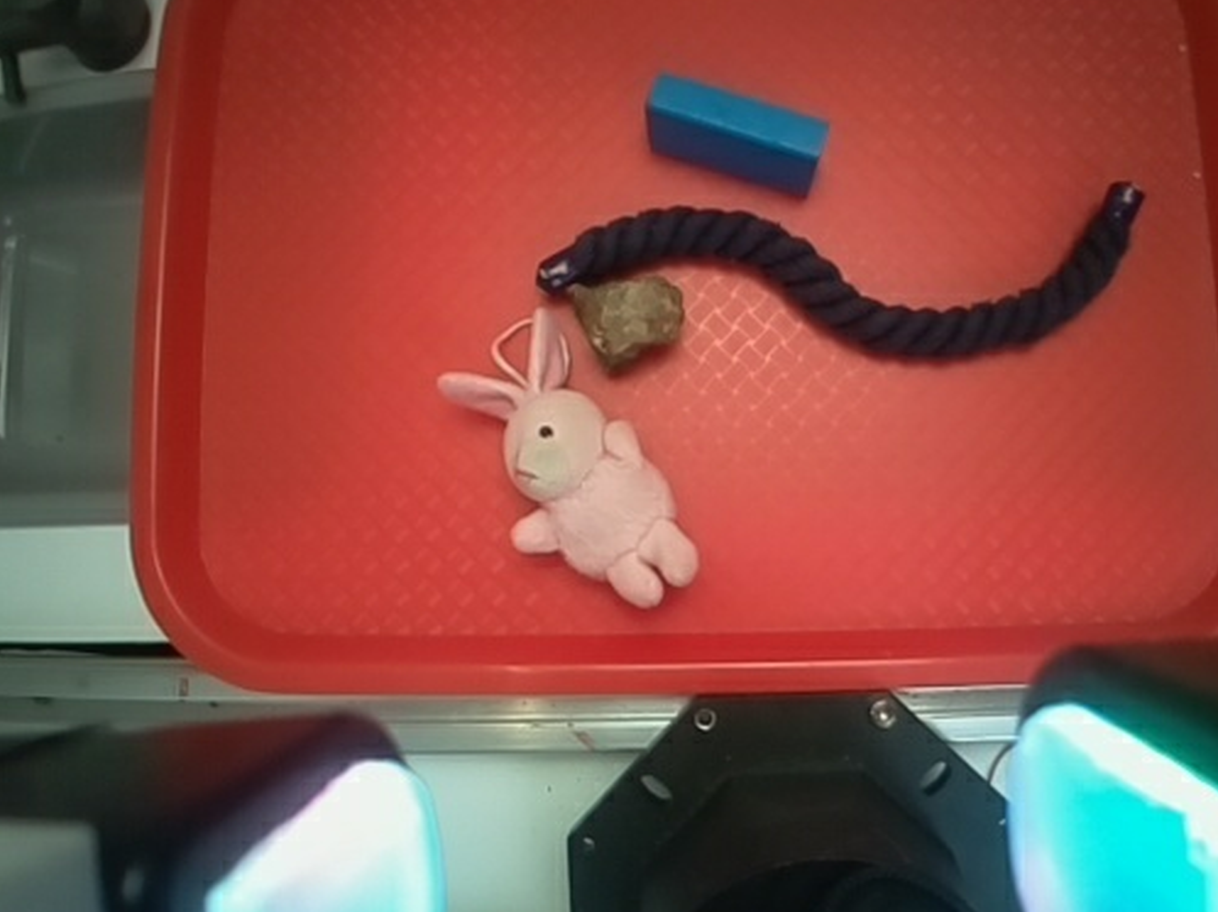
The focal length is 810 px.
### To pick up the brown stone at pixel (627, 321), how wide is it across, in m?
It's about 0.034 m across.

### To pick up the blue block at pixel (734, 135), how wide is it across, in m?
It's about 0.027 m across.

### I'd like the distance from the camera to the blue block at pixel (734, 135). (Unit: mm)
Maybe 266 mm.

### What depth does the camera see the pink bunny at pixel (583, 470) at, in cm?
Maybe 25.4 cm.

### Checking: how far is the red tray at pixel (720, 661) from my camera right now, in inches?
That's 10.5 in.

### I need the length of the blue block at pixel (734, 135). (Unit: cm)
It's 5.9 cm long.

